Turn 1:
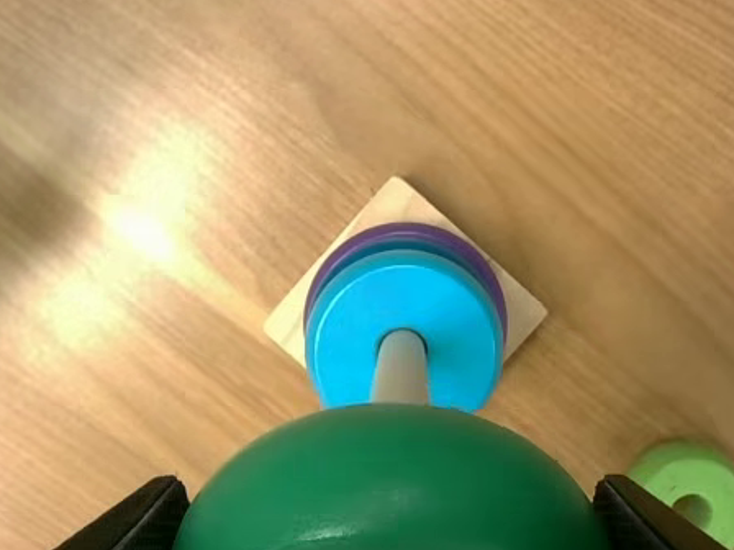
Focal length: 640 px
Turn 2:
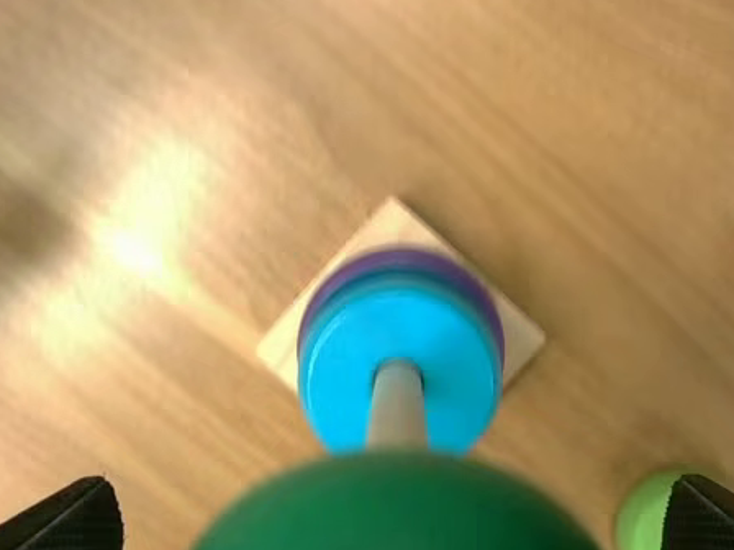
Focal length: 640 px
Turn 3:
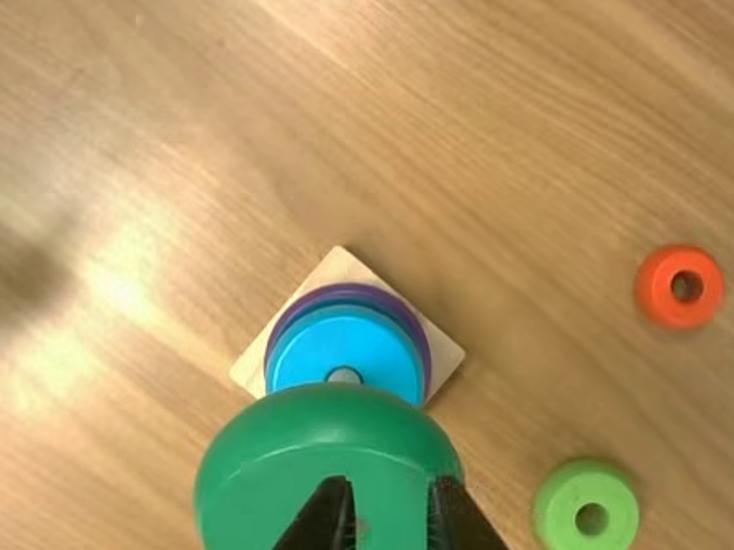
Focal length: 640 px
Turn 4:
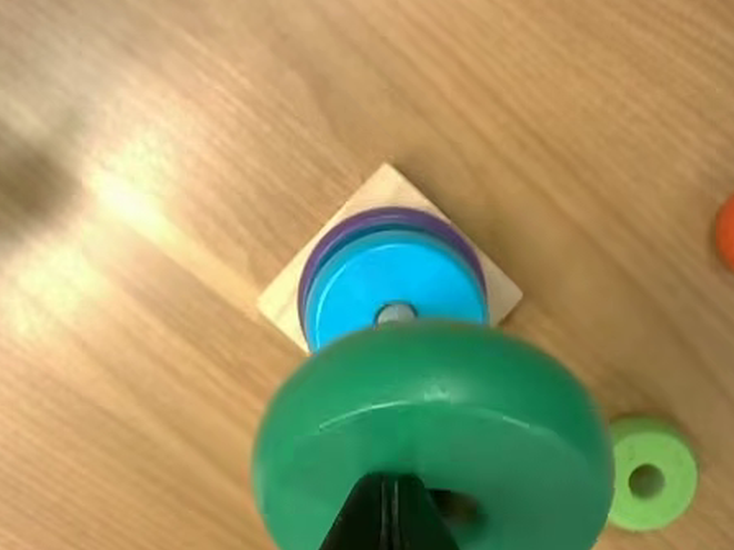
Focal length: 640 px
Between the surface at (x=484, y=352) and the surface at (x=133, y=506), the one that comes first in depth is the surface at (x=484, y=352).
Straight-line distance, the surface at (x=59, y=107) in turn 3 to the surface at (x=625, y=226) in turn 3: 30 centimetres.
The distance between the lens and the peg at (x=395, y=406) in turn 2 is 16 centimetres.
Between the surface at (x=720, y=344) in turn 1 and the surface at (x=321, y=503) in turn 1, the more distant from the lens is the surface at (x=720, y=344) in turn 1.
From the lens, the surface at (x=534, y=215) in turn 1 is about 27 centimetres away.
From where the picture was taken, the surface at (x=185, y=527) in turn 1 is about 8 centimetres away.
